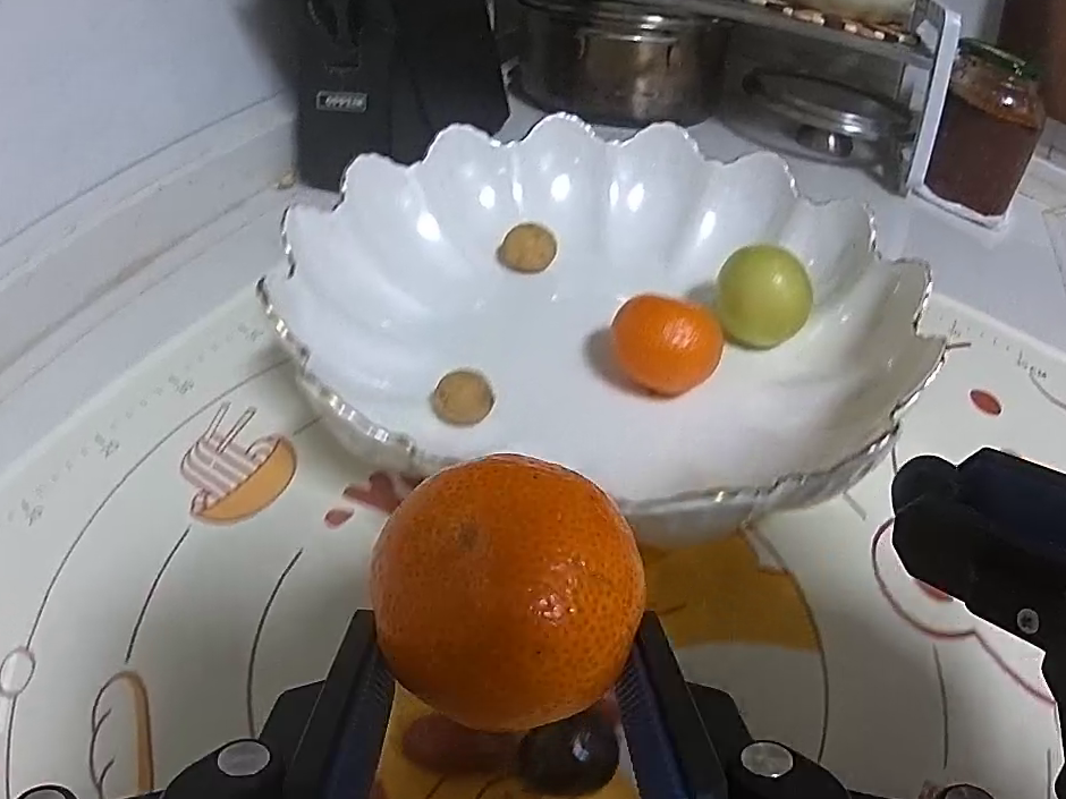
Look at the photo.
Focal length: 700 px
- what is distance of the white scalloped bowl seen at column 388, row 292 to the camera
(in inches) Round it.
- 13 inches
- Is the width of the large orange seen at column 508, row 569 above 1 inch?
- yep
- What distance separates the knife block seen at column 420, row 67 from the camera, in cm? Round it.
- 41 centimeters
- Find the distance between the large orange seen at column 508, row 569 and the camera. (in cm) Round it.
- 10 centimeters
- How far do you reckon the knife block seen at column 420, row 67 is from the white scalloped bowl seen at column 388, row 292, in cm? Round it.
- 19 centimeters
